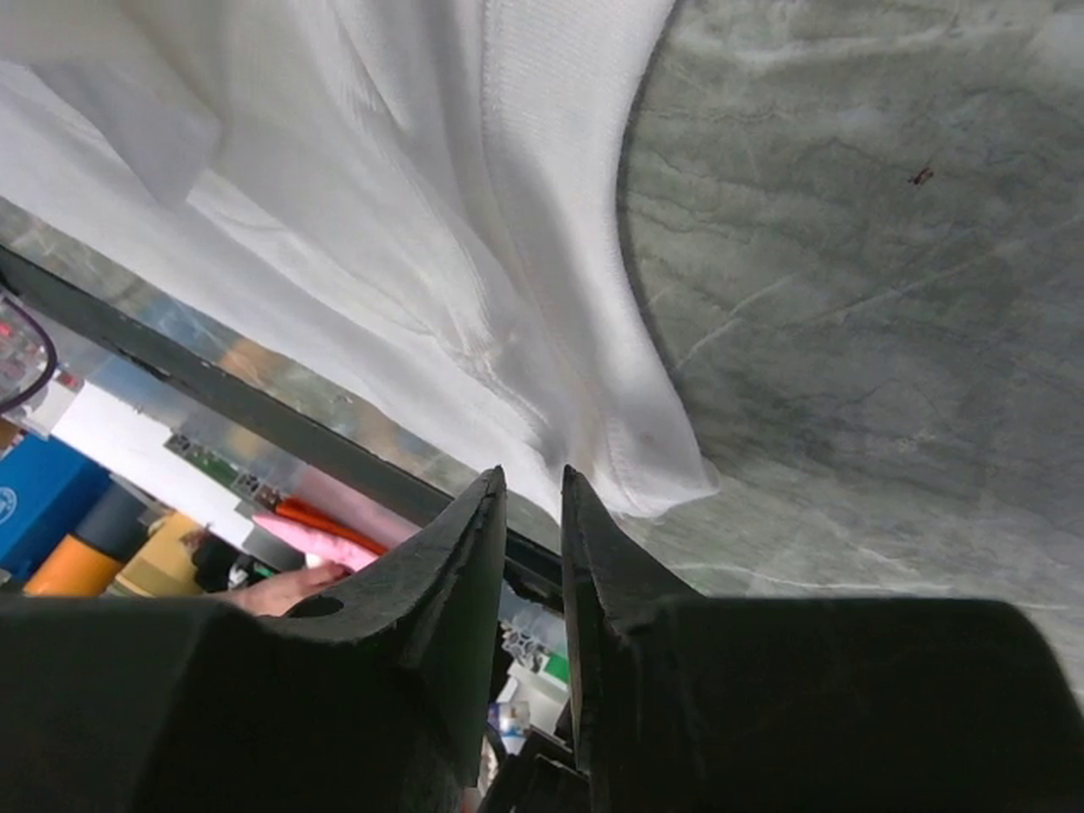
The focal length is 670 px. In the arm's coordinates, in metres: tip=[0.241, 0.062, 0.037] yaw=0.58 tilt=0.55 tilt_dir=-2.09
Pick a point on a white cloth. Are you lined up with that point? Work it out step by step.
White cloth: at (431, 126)
Where the gripper would land: (552, 451)
Offset right in the image ≈ -0.022 m
Offset up in the image ≈ 0.078 m
Image right, in the arm's axes = (cos(yaw), sin(yaw)) = (cos(0.58), sin(0.58)) = (0.836, 0.548)
Image up, in the arm's axes = (-sin(yaw), cos(yaw)) = (-0.548, 0.836)
Move = offset right · image right + offset up · image up = -0.022 · (0.836, 0.548) + 0.078 · (-0.548, 0.836) = (-0.061, 0.053) m
New position = tip + move = (0.241, 0.062) + (-0.061, 0.053) = (0.180, 0.115) m
Length of the move = √((-0.061)² + 0.053²) = 0.081 m
Lined up (within 0.02 m)? 0.081 ≥ 0.02, so no
